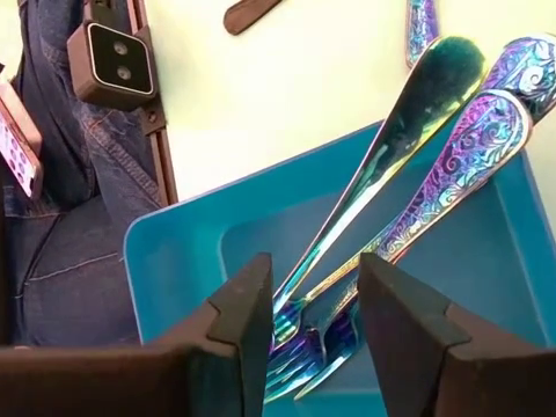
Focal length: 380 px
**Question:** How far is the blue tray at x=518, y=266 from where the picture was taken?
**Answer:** About 0.16 meters.

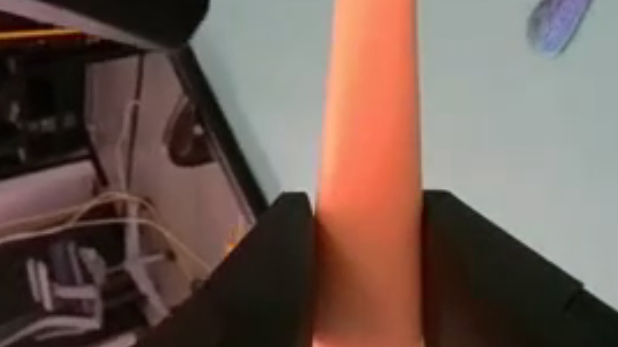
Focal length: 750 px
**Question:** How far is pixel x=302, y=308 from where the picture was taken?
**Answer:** About 0.07 meters.

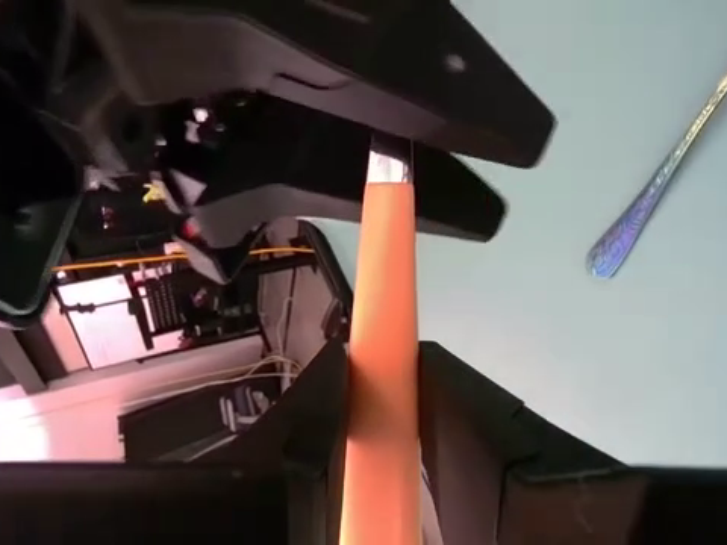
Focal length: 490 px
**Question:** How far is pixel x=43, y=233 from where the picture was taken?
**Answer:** About 0.12 meters.

